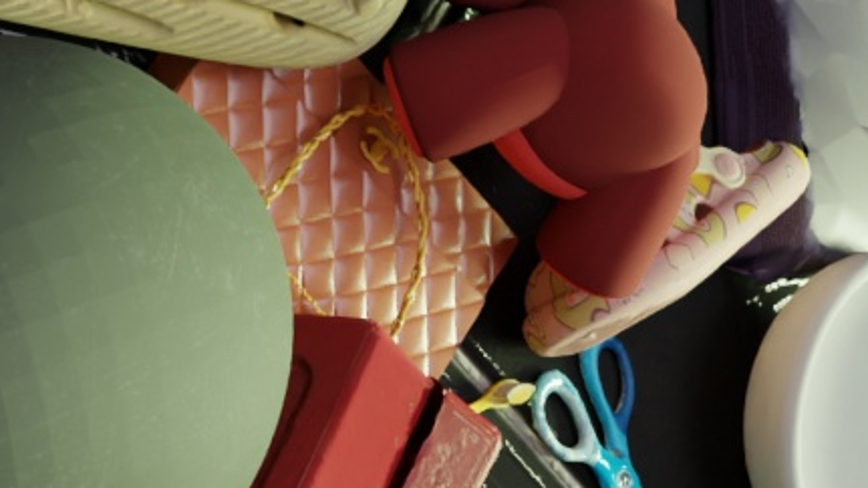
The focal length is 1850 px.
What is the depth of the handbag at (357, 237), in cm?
76.4
